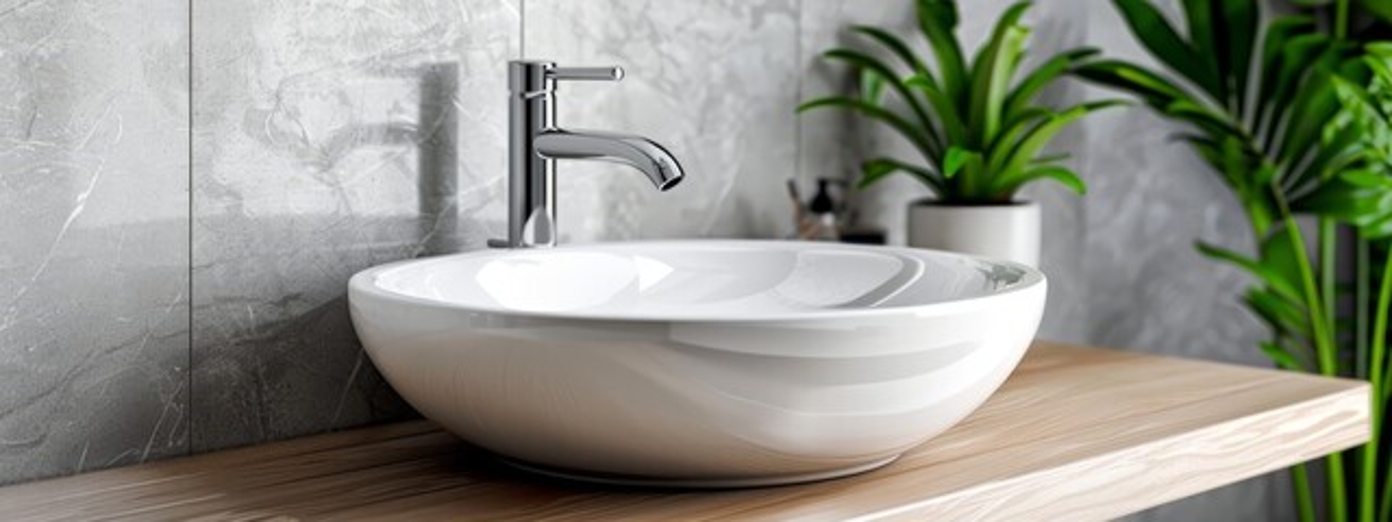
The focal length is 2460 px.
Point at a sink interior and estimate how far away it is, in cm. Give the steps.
Pixel: (699, 279)
Edge pixels: (377, 283), (1025, 275)
Size in the image = √((1025 − 377)² + (283 − 275)²) = 648 px
Actual size ≈ 45.5 cm
Distance from the camera = focal length × actual size / size in the image = 2460 × 45.5 / 648 = 172.7 cm
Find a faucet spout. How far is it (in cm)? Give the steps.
Pixel: (614, 153)
Edge pixels: (538, 135), (684, 175)
Size in the image = √((684 − 538)² + (175 − 135)²) = 151 px
Actual size ≈ 10.1 cm
Distance from the camera = focal length × actual size / size in the image = 2460 × 10.1 / 151 = 164.5 cm
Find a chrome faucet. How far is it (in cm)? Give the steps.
Pixel: (560, 144)
Edge pixels: (512, 246), (601, 68)
Size in the image = √((601 − 512)² + (246 − 68)²) = 199 px
Actual size ≈ 13.8 cm
Distance from the camera = focal length × actual size / size in the image = 2460 × 13.8 / 199 = 170.6 cm
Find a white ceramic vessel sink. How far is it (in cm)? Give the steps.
Pixel: (697, 353)
Edge pixels: (370, 353), (1023, 353)
Size in the image = 1023 − 370 = 653 px
Actual size ≈ 38.5 cm
Distance from the camera = focal length × actual size / size in the image = 2460 × 38.5 / 653 = 145.0 cm
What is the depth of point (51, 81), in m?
1.54
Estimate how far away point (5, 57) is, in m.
1.52
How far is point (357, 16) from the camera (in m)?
1.68
